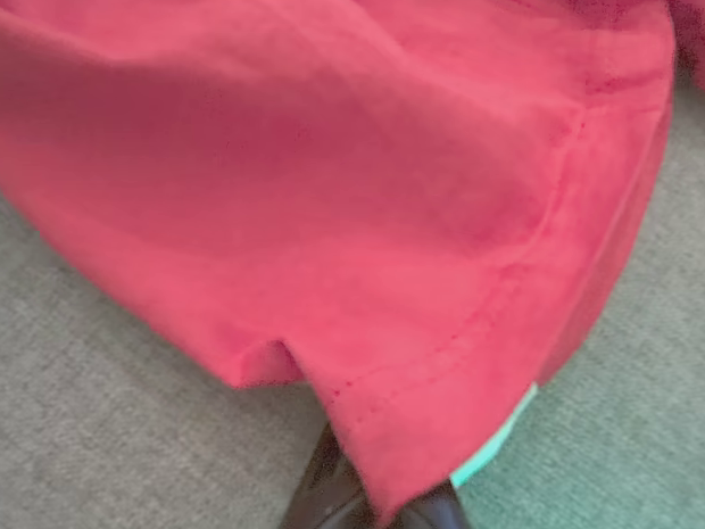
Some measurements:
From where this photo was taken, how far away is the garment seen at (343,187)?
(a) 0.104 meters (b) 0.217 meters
a
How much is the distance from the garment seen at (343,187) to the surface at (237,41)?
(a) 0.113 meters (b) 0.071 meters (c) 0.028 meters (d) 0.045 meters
c
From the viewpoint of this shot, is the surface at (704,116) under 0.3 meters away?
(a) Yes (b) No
a
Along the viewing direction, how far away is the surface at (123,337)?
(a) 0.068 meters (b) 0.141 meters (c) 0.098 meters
c
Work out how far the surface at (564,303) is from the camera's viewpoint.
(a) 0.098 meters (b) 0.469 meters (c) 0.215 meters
a
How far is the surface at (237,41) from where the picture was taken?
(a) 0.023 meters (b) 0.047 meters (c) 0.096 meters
c
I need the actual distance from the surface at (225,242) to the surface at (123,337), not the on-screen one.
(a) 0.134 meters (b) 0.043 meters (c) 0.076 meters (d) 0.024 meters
d
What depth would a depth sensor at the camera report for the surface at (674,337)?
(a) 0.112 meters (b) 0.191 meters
a
